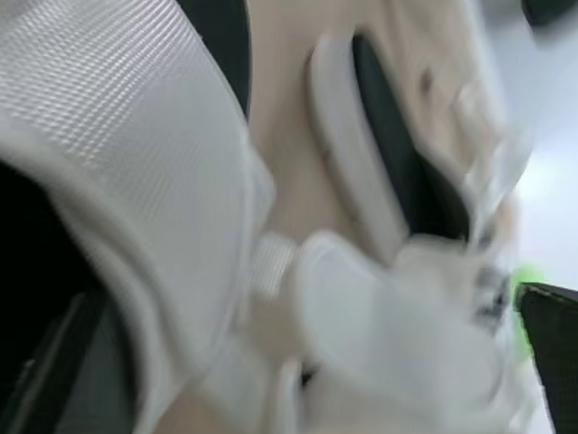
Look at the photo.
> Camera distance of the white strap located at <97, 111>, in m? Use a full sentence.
From the viewpoint of this photo, the white strap located at <97, 111> is 0.09 m away.
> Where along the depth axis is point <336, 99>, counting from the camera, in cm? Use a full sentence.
The estimated depth of point <336, 99> from the camera is 29 cm.
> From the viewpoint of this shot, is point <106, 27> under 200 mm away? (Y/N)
Y.
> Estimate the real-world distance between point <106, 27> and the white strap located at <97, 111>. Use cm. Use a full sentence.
The segment joining point <106, 27> and the white strap located at <97, 111> has a length of 2 cm.
